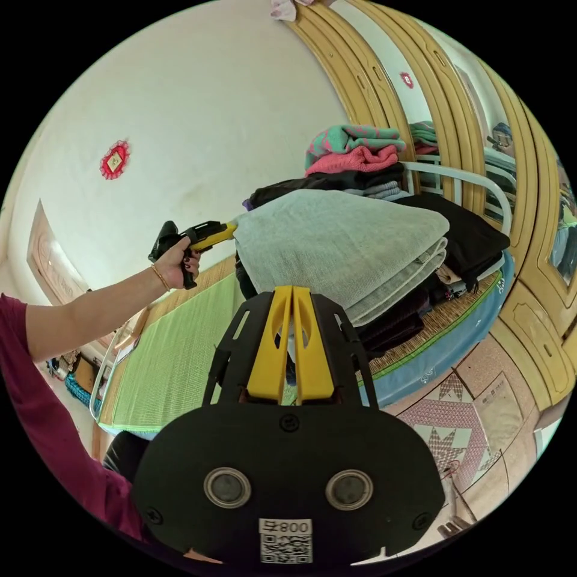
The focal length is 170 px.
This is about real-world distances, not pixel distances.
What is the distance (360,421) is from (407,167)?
3.498ft

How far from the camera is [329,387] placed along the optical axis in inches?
2.43

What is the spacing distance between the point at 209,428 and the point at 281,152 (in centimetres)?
137.9

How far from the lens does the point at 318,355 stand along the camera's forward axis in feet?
0.243

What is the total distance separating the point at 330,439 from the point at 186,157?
1445 mm

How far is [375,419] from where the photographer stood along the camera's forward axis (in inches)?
1.74

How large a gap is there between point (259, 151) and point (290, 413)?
1.358 meters

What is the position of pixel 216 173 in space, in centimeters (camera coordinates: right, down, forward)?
(-52.1, -83.7, 93.1)

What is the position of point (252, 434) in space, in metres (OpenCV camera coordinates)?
(-0.012, 0.044, 0.041)

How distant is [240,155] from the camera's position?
2.947 ft

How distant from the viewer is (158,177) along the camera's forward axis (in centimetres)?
81.3

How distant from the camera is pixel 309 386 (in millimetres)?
63

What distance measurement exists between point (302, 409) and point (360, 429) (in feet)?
0.069

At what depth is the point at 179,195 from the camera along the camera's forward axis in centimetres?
94.0

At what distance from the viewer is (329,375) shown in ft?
0.217

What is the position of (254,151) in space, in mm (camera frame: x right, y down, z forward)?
(-252, -984, 904)

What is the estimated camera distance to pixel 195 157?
2.685 ft
